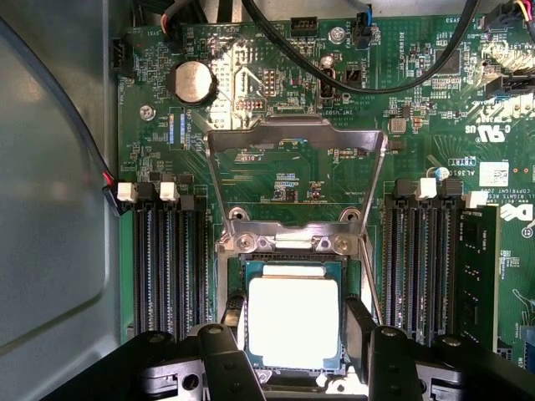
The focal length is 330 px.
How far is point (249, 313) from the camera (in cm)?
15.9
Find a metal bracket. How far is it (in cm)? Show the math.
Location: (343, 237)
Opposite edges: (222, 216), (367, 218)
Size in the image = √((367 − 222)² + (218 − 216)²) = 145 px
True size ≈ 7.0 cm
Depth = focal length × true size / size in the image = 330 × 7.0 / 145 = 15.9 cm
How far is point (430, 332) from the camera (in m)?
0.16
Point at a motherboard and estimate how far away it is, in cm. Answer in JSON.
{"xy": [460, 131], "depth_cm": 15.5}
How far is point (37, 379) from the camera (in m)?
0.12
